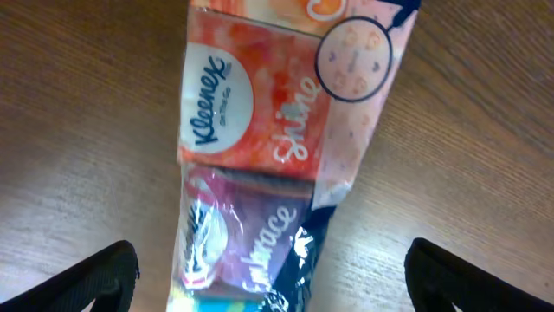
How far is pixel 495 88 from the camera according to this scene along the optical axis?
0.157 m

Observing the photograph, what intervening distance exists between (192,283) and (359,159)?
0.279 ft

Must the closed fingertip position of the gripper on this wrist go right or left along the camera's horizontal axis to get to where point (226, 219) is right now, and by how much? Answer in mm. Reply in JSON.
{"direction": "left", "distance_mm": 18}

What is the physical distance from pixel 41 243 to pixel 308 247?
0.550ft

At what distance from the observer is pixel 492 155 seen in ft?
0.567

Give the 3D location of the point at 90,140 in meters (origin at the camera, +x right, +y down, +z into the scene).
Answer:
(-0.101, -0.008, 0.150)

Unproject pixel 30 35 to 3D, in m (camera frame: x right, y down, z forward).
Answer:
(-0.116, -0.056, 0.130)

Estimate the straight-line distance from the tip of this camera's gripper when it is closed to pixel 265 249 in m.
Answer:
0.015

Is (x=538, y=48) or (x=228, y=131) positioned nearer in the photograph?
(x=228, y=131)

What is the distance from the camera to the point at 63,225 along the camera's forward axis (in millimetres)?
167

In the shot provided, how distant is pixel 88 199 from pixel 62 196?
1.4cm

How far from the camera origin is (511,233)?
196 millimetres

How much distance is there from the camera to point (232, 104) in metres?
0.094

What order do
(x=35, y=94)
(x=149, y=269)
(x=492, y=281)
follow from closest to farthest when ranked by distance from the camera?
(x=492, y=281) → (x=35, y=94) → (x=149, y=269)

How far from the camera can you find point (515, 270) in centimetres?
21.0

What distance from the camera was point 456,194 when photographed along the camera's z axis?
181mm

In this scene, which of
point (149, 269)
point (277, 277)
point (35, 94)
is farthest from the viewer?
point (149, 269)

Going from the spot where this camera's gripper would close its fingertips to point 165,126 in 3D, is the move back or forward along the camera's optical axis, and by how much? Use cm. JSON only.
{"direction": "forward", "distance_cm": 5.5}

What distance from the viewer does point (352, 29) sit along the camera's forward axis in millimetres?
89

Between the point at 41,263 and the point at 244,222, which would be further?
the point at 41,263

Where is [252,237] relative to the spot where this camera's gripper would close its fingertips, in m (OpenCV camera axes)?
(-0.009, -0.003, 0.012)

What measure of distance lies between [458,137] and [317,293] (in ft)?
0.460

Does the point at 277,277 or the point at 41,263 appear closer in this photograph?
the point at 277,277

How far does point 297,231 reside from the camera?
0.107 m

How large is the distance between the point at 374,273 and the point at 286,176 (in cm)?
14.0

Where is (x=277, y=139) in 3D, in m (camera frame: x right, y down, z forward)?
(0.000, -0.006, 0.099)

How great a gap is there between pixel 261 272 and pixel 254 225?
2.3 cm
